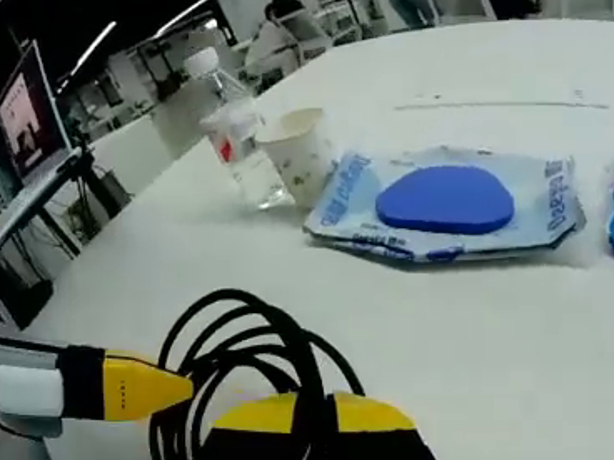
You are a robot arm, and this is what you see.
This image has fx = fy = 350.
Prompt: narrower than 3 centimeters, the paper cup at (297,145)?
Response: no

Prompt: Can you tell how far the paper cup at (297,145) is from the camera? Roughly is fine.
Response: 29 centimeters

